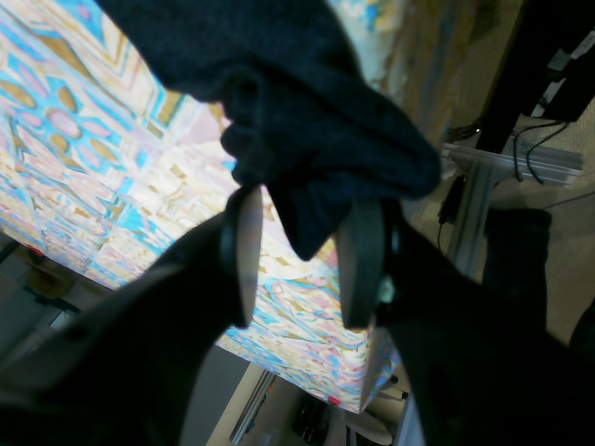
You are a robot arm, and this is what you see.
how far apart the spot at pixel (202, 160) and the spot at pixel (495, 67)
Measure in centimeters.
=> 86.3 centimeters
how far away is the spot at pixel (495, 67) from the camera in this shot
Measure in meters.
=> 0.760 meters
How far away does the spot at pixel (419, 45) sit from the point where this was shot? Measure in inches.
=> 3.2 inches
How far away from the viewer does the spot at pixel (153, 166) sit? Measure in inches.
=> 6.5 inches
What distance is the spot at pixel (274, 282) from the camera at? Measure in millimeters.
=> 214 millimeters
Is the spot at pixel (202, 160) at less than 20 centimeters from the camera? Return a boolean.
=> true
